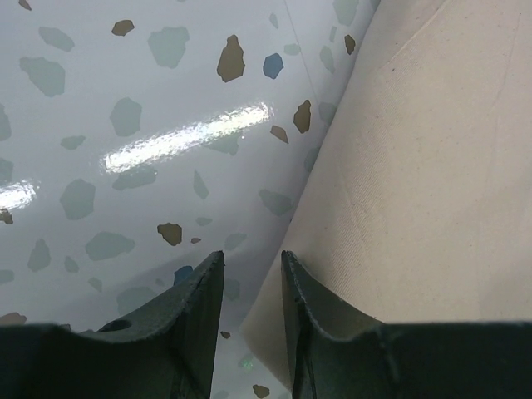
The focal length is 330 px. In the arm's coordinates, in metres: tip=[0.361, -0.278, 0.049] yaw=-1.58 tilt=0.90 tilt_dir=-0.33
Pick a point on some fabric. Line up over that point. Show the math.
Fabric: pixel (411, 224)
Where the gripper would land: (231, 245)
Gap right in the image ≈ 0.063 m
Gap up in the image ≈ 0.016 m
Image right, in the arm's axes = (cos(yaw), sin(yaw)) = (cos(-1.58), sin(-1.58)) = (-0.009, -1.000)
Image up, in the arm's axes = (-sin(yaw), cos(yaw)) = (1.000, -0.009)
Move = gap right × image right + gap up × image up = 0.063 × (-0.009, -1.000) + 0.016 × (1.000, -0.009) = (0.015, -0.063) m
Goal = tip + move = (0.361, -0.278) + (0.015, -0.063) = (0.376, -0.341) m
Distance to move = √(0.015² + (-0.063)²) = 0.065 m
Lined up already (within 0.02 m)? 0.065 ≥ 0.02, so no
